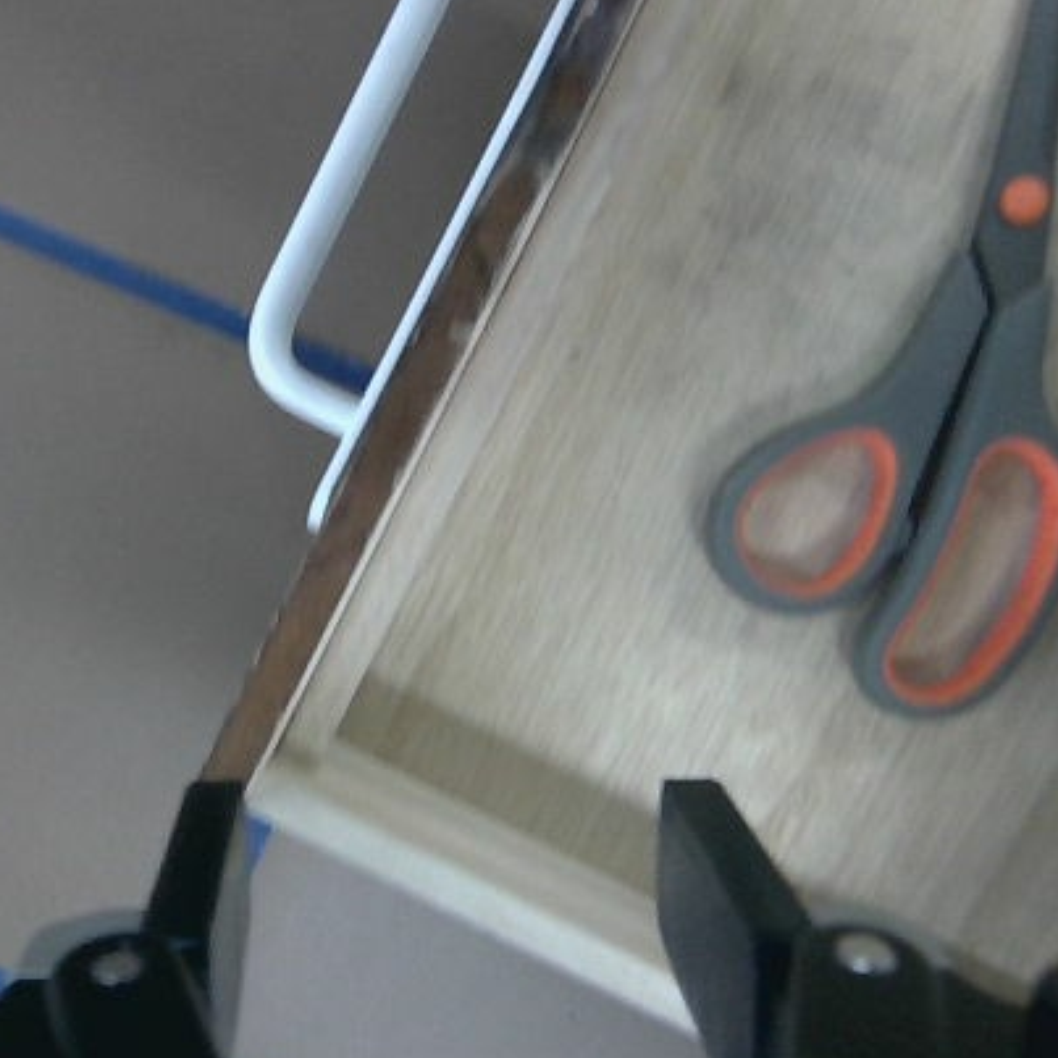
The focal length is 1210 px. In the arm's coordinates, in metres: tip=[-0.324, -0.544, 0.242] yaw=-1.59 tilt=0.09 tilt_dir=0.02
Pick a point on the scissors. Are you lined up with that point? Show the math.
Scissors: at (935, 484)
Going straight down, the gripper lands at: (412, 737)
Error right in the image ≈ 0.115 m
Error up in the image ≈ 0.057 m
Image right, in the arm's axes = (cos(yaw), sin(yaw)) = (cos(-1.59), sin(-1.59)) = (-0.019, -1.000)
Image up, in the arm's axes = (-sin(yaw), cos(yaw)) = (1.000, -0.019)
Move = error right × image right + error up × image up = 0.115 × (-0.019, -1.000) + 0.057 × (1.000, -0.019) = (0.055, -0.116) m
Goal = tip + move = (-0.324, -0.544) + (0.055, -0.116) = (-0.269, -0.660) m
Distance to move = √(0.055² + (-0.116)²) = 0.128 m
Lined up (within 0.02 m)? 0.128 ≥ 0.02, so no
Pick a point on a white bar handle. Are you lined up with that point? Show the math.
White bar handle: at (292, 389)
Going straight down, the gripper lands at: (412, 737)
Error right in the image ≈ -0.026 m
Error up in the image ≈ 0.080 m
Image right, in the arm's axes = (cos(yaw), sin(yaw)) = (cos(-1.59), sin(-1.59)) = (-0.019, -1.000)
Image up, in the arm's axes = (-sin(yaw), cos(yaw)) = (1.000, -0.019)
Move = error right × image right + error up × image up = -0.026 × (-0.019, -1.000) + 0.080 × (1.000, -0.019) = (0.080, 0.024) m
Goal = tip + move = (-0.324, -0.544) + (0.080, 0.024) = (-0.244, -0.520) m
Distance to move = √(0.080² + 0.024²) = 0.084 m
Lined up (within 0.02 m)? 0.084 ≥ 0.02, so no
